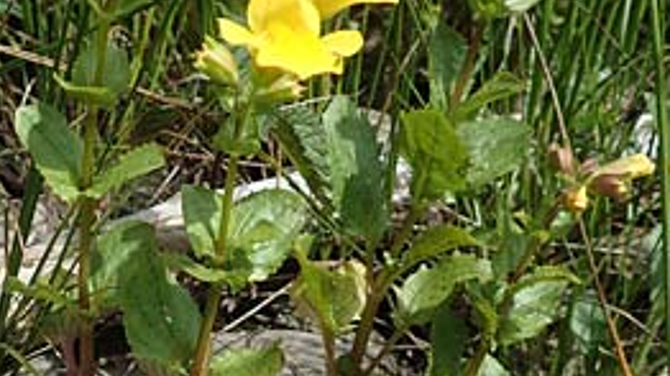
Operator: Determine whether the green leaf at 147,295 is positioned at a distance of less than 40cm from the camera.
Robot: nope
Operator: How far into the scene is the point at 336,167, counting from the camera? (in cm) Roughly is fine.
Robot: about 90cm
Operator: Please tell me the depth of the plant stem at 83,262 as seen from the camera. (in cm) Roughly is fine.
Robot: about 87cm
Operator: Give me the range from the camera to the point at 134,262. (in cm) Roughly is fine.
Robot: about 88cm
